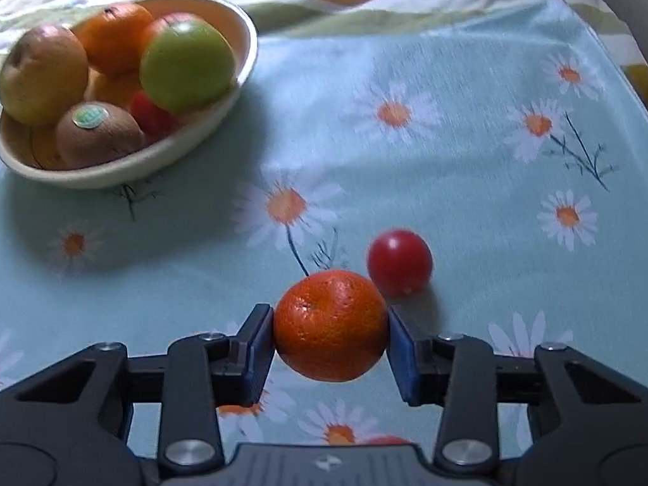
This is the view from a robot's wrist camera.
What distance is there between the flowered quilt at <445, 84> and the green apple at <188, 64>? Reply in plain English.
The distance is about 18 centimetres.
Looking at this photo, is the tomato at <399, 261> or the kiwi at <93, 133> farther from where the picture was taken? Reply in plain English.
I'd go with the kiwi.
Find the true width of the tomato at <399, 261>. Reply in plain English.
Probably around 3 centimetres.
